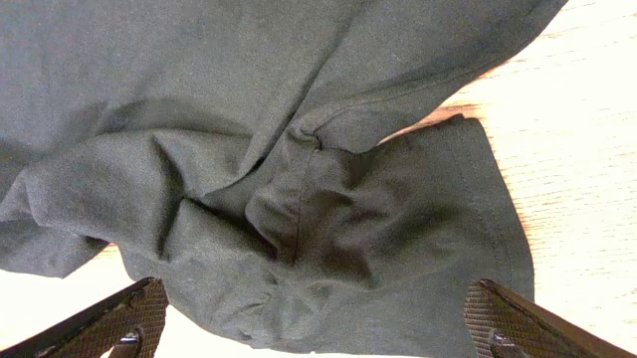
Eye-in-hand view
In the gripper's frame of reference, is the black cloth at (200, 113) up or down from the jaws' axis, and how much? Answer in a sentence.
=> The up/down move of the end effector in its own frame that lines it up with the black cloth at (200, 113) is 2.4 centimeters up.
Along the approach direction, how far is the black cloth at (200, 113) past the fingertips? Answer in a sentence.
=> Ignoring sideways offset, the black cloth at (200, 113) is ahead of the fingertips along the gripper's axis by 12.7 centimeters.
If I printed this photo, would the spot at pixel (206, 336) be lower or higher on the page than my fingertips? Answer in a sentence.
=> In the photo, the spot at pixel (206, 336) appears lower than the fingertips.
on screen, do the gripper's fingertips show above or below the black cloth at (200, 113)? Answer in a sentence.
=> The gripper's fingertips appear below the black cloth at (200, 113) in the photo.
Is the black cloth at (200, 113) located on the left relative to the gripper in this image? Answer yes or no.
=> Yes
